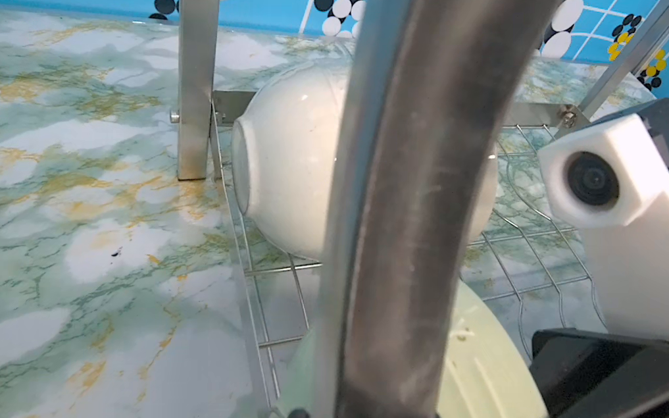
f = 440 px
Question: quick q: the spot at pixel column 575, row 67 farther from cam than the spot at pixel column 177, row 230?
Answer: Yes.

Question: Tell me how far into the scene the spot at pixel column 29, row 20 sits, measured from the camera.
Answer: 40.5 cm.

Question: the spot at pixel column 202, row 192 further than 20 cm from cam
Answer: Yes.

